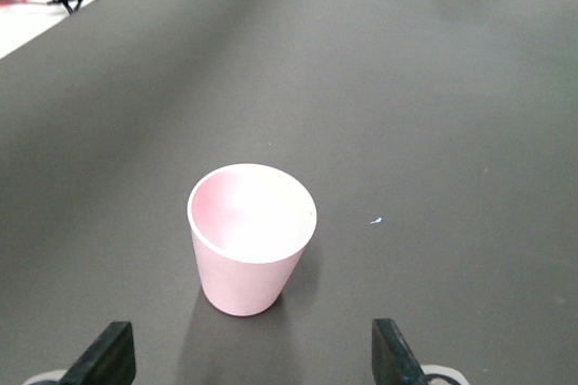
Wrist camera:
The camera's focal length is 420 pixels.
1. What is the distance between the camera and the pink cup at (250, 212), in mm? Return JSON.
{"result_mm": 282}
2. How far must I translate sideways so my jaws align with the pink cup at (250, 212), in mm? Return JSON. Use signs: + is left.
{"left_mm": 11}
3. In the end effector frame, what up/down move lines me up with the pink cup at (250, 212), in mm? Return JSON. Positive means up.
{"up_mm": 37}
